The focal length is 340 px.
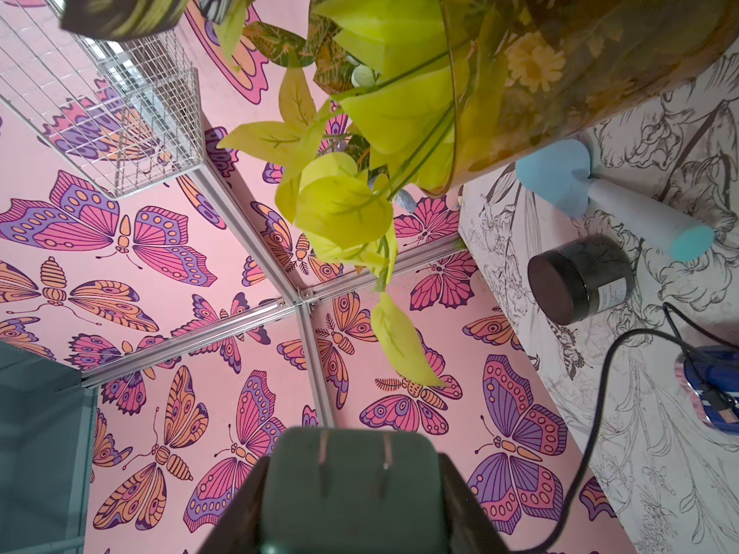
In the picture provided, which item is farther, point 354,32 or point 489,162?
point 489,162

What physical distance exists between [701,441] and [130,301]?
2.783 ft

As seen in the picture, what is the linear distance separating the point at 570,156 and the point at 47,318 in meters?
0.884

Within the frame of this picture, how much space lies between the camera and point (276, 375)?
2.493ft

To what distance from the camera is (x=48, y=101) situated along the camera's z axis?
368 millimetres

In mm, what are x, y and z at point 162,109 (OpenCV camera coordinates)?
(-232, -175, 368)

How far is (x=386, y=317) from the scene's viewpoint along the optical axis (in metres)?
0.148

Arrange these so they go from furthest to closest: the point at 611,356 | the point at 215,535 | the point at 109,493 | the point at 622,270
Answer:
the point at 109,493 → the point at 611,356 → the point at 622,270 → the point at 215,535

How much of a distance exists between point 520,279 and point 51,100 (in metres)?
0.647

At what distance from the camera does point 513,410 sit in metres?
0.661

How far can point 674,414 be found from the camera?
330 millimetres

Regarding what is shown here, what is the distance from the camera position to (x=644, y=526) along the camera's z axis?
437 millimetres

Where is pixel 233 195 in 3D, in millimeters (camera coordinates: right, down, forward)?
(-211, -118, 516)

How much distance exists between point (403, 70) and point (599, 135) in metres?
0.215

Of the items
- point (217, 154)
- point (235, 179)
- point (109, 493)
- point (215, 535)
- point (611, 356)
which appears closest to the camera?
point (215, 535)

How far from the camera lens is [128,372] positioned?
31.67 inches

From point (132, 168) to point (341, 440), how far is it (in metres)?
0.530

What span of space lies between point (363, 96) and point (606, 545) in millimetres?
718

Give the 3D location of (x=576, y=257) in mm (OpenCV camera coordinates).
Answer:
(191, -17, 327)

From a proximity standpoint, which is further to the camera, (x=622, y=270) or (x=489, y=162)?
(x=622, y=270)

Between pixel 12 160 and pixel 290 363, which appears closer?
pixel 12 160

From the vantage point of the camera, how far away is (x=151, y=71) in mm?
343

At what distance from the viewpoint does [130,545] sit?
65.1 cm
